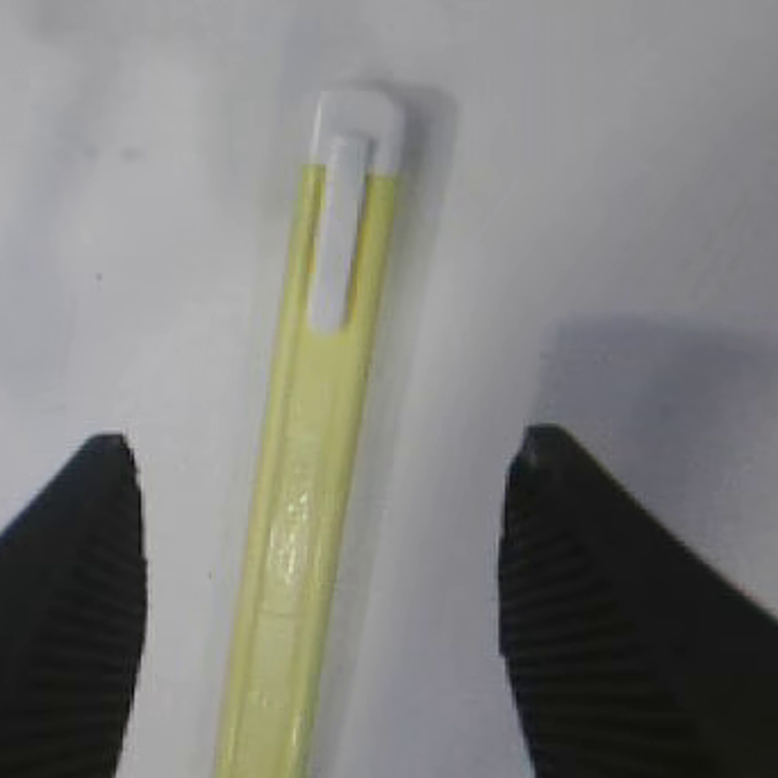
range to the yellow pen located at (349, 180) ... 169 mm.
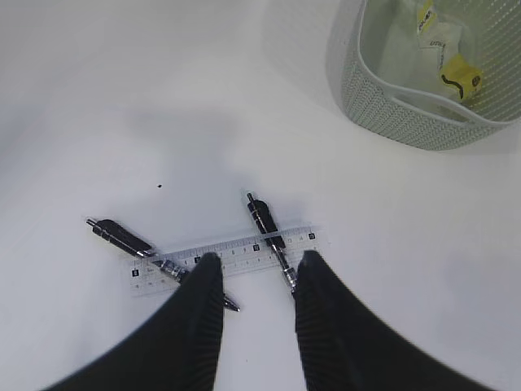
range to the ruler ... 335 mm.
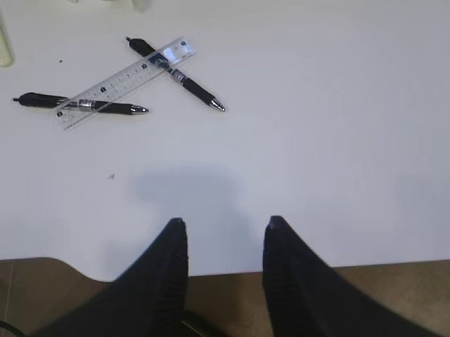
range to the pale yellow pen-shaped knife ... 394 mm.
